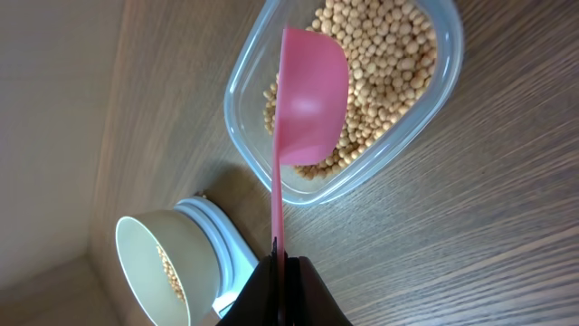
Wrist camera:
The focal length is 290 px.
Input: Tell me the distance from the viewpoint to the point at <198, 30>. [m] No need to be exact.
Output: Somewhere near 0.34 metres.
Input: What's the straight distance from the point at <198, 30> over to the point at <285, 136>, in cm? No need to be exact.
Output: 27 centimetres or so.
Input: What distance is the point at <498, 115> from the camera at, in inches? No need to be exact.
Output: About 7 inches.
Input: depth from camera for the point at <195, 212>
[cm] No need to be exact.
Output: It's roughly 38 centimetres from the lens.
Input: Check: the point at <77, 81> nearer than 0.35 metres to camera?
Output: Nope
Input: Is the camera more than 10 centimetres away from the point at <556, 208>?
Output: Yep
